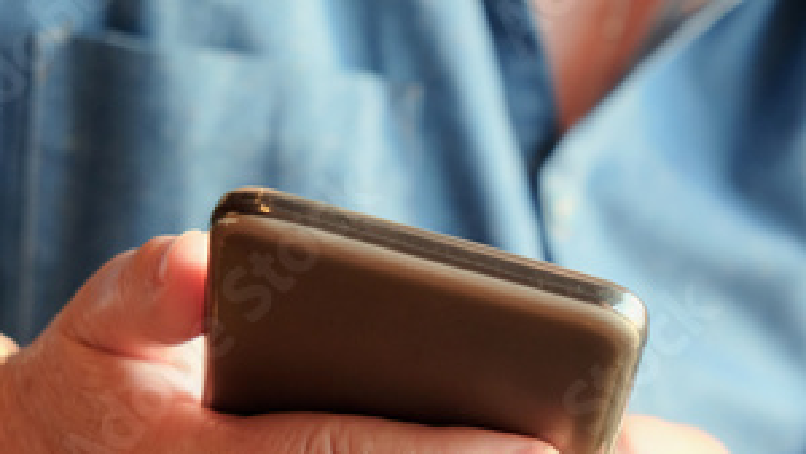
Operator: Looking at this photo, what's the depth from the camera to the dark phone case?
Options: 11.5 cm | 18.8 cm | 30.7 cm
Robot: 30.7 cm
